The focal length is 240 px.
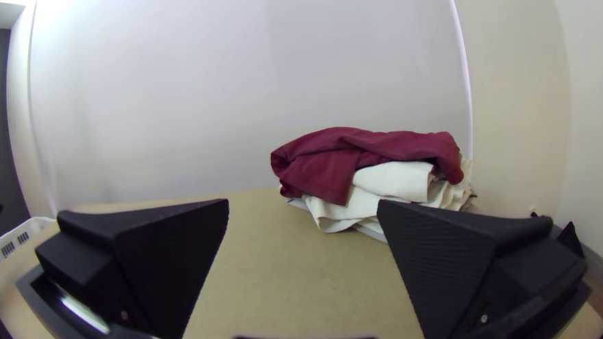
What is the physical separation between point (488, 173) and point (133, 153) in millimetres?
1175

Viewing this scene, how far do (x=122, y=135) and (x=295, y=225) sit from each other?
2.205 feet

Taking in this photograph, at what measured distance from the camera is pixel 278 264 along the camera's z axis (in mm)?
297

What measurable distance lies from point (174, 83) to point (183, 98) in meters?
0.055

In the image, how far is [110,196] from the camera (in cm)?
69.6

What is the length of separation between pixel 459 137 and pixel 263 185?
638mm

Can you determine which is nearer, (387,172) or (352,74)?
(387,172)

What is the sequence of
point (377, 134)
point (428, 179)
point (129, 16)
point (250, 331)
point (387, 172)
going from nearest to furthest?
point (250, 331)
point (428, 179)
point (387, 172)
point (377, 134)
point (129, 16)

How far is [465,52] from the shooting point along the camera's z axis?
543 mm

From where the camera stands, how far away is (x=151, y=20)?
50.4 cm

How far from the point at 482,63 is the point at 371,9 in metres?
0.385

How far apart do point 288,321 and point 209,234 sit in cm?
17.5

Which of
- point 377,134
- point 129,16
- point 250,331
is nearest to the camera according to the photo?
point 250,331

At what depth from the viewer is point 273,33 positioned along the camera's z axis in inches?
21.32

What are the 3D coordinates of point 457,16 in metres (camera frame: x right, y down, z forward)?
(0.504, -0.475, 0.505)

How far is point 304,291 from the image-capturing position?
9.55 inches

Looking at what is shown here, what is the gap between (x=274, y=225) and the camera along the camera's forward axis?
0.397 metres

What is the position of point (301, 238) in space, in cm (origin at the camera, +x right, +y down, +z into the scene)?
(0.0, 10.5, 34.8)

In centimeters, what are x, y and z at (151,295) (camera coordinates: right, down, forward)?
(-4.3, 3.8, 5.1)

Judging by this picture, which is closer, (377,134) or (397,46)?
(377,134)

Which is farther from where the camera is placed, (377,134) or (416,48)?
(416,48)

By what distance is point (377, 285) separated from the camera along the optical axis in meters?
0.228

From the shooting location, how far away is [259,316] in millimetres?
212
